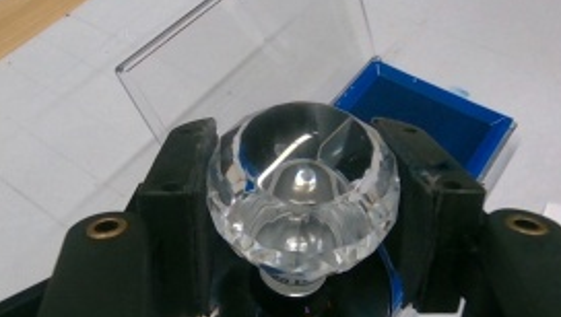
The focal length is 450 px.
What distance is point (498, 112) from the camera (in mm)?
238

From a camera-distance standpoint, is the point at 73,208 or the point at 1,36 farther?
the point at 1,36

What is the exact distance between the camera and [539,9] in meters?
0.316

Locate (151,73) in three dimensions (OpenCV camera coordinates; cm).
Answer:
(-4.8, -3.2, 16.7)

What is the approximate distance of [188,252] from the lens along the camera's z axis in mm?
83

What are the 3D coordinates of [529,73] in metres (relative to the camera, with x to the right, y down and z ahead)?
(0.152, -0.052, 0.279)

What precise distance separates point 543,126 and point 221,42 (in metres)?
0.185

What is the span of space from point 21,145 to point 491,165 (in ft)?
0.849

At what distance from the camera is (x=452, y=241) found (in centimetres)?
8.3

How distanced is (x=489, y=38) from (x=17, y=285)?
311 mm

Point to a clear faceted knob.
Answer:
[302,186]

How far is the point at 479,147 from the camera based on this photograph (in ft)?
0.746

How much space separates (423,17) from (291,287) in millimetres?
270

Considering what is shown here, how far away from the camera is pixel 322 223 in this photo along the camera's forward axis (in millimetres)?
85

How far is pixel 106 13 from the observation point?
0.331 m

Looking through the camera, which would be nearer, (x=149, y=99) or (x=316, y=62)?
(x=149, y=99)

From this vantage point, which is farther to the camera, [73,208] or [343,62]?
[343,62]

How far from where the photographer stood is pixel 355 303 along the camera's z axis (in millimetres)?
105
